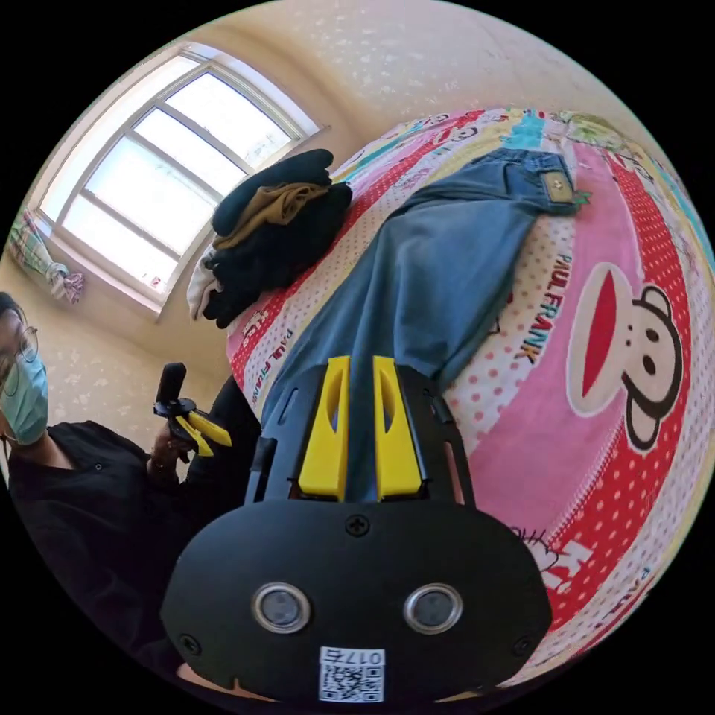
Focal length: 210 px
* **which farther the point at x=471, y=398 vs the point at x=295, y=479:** The point at x=471, y=398
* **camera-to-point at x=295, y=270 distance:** 429mm
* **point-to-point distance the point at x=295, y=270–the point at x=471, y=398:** 429mm
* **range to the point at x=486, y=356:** 175mm
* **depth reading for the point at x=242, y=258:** 393mm
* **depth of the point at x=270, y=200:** 331mm
